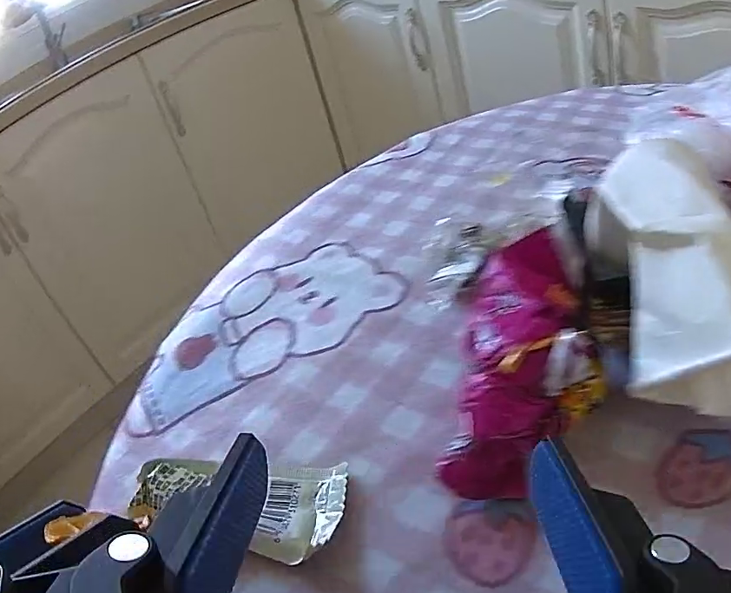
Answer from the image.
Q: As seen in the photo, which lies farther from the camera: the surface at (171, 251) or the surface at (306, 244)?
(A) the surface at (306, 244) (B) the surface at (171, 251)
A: (B) the surface at (171, 251)
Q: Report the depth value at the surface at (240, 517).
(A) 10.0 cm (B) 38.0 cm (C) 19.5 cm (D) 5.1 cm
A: (A) 10.0 cm
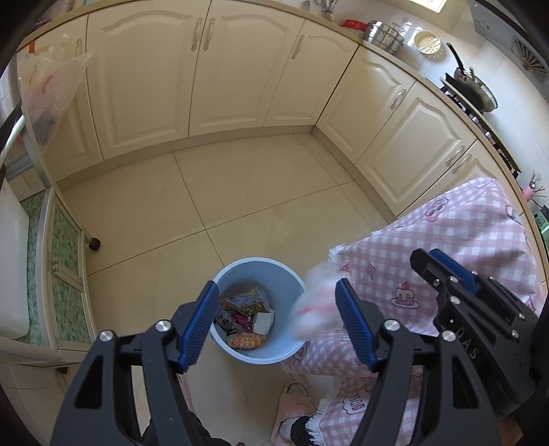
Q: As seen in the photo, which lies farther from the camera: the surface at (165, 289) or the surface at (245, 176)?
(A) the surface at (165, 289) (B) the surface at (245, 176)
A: (B) the surface at (245, 176)
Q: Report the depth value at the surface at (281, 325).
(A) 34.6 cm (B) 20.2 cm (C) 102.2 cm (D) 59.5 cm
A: (D) 59.5 cm
